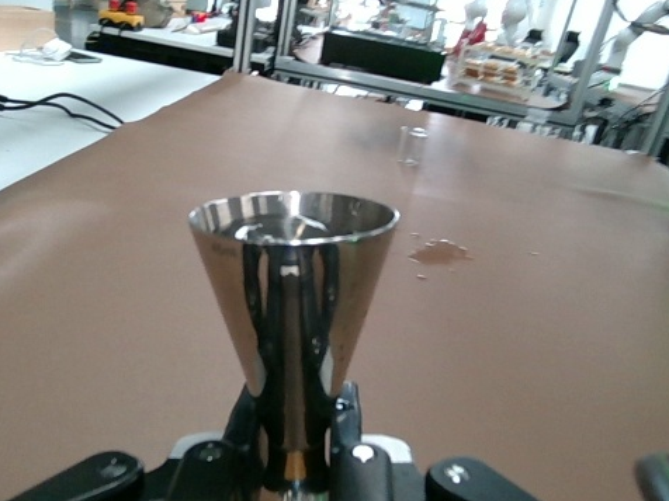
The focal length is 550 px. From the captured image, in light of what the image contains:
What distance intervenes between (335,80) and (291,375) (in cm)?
204.5

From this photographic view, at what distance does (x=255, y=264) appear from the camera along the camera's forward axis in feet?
0.337

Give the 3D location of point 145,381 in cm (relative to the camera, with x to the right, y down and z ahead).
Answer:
(-12.6, 8.7, 36.5)

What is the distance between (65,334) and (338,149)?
664mm

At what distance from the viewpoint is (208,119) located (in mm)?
1011

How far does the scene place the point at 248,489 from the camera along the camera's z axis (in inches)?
5.12

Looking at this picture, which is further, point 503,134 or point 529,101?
point 529,101

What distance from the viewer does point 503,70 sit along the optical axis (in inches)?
88.83

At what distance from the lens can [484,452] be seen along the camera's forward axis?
36.5 centimetres

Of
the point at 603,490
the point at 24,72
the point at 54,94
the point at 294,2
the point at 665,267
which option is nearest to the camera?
the point at 603,490

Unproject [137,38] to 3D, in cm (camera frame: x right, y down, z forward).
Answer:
(-75.6, -81.2, 204.0)

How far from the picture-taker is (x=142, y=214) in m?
0.595

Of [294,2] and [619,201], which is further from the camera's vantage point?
[294,2]

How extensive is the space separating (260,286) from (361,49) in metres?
2.099

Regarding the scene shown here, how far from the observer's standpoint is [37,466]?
293mm

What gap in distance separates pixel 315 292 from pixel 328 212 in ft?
0.126

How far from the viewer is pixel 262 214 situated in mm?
138

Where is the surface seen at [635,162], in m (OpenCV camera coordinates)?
(0.778, -0.229, 1.390)

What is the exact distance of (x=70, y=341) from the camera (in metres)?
0.386

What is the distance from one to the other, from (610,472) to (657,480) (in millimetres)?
275

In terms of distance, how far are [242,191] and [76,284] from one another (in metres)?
0.295

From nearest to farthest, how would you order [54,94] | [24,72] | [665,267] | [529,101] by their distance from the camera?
[665,267] → [54,94] → [24,72] → [529,101]

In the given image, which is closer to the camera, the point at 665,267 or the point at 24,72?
the point at 665,267
